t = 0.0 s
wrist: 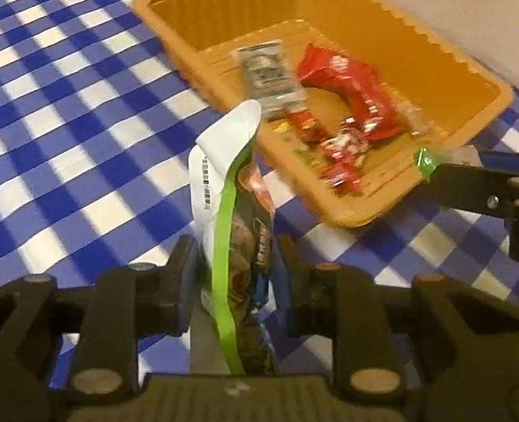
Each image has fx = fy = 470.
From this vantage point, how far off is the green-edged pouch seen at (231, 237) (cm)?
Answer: 14.3
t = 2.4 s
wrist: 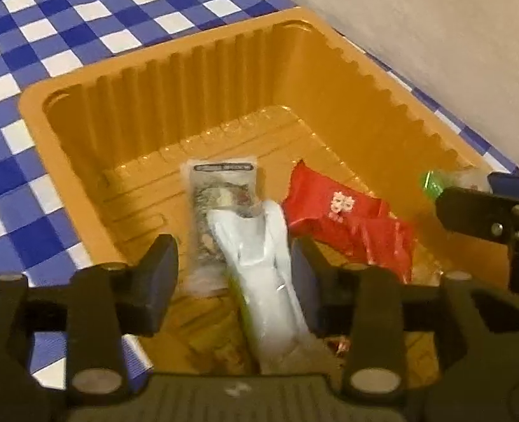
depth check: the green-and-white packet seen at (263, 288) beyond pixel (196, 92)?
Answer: No.
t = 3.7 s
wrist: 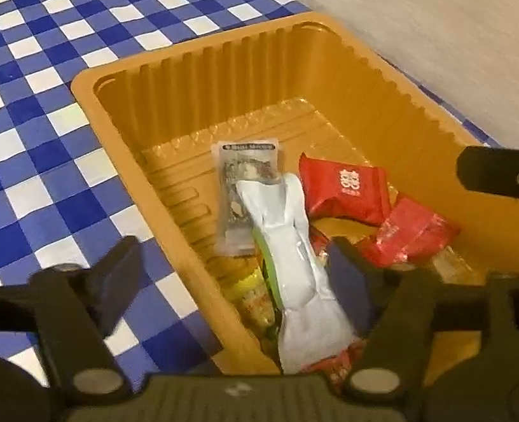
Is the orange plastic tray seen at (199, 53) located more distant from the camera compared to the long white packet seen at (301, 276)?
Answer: Yes.
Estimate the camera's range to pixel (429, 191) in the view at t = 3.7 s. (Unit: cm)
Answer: 32.1
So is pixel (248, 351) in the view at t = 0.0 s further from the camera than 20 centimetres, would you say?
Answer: No.
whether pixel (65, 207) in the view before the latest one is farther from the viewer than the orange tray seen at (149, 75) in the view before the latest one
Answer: No.
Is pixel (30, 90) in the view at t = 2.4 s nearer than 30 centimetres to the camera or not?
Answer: Yes.
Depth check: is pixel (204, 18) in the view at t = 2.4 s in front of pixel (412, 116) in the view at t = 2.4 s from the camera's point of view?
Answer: No.
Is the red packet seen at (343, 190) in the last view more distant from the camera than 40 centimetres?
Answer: No.
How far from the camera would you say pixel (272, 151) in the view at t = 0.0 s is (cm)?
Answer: 28.5
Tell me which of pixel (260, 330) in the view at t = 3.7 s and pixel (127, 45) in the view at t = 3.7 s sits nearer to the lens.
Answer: pixel (260, 330) in the view at t = 3.7 s
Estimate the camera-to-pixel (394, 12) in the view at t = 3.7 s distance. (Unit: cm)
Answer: 40.8
